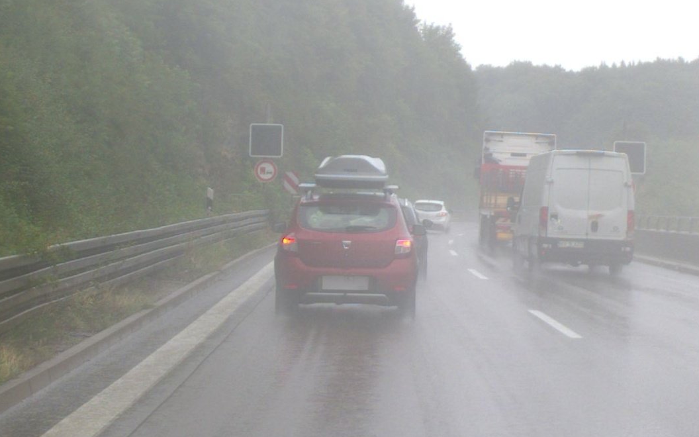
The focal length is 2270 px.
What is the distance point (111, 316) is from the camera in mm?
21268

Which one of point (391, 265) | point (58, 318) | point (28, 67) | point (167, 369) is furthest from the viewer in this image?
point (28, 67)

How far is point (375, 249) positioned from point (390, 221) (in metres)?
0.44

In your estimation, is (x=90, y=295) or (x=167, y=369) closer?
(x=167, y=369)

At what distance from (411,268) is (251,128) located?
48.8 metres

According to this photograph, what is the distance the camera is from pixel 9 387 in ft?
52.4

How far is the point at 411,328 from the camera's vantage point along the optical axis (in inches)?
1033

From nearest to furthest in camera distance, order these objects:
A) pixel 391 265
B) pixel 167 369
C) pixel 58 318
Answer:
pixel 167 369, pixel 58 318, pixel 391 265

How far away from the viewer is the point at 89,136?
36.5m

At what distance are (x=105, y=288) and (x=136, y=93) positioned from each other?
2093cm

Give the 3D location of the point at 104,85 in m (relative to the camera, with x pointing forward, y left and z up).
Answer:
(39.55, 4.23, 2.29)

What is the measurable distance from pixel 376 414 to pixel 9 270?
852 centimetres

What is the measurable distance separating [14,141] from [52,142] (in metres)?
2.18

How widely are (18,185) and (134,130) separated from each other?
38.8ft

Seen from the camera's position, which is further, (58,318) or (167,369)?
(58,318)

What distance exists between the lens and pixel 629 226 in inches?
1775

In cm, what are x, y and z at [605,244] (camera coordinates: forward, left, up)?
(4508, -510, -52)

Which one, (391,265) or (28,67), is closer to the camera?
(391,265)

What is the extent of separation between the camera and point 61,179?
34.3 meters

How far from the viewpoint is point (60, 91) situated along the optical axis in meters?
37.3

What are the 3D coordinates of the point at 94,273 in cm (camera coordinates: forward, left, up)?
(2487, 278, -59)

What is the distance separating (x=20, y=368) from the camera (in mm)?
16117

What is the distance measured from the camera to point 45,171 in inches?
1340
